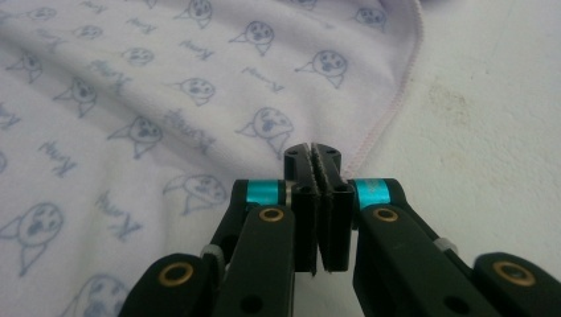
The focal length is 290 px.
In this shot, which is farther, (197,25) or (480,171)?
(197,25)

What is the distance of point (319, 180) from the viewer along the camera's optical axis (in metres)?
0.088

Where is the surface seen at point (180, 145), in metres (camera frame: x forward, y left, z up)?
(0.141, 0.049, 0.006)

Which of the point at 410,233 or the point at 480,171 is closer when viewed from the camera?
the point at 410,233

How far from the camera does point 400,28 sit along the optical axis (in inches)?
6.79

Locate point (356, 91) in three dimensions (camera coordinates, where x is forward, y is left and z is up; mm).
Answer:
(157, -42, 36)

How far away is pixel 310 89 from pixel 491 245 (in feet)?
0.347

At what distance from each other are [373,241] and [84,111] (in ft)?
0.565

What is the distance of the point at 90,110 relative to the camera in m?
0.163

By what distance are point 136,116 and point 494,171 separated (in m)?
0.180

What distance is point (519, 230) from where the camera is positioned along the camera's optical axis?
113 mm

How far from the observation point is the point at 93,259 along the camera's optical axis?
0.116 meters

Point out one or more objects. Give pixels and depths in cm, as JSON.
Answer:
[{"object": "cloth", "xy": [134, 99], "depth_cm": 15.6}]

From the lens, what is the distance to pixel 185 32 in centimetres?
19.5

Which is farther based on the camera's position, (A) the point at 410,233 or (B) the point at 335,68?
(B) the point at 335,68

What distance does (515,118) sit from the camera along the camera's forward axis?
143mm

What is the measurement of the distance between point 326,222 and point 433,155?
83 mm

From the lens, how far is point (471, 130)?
141 mm
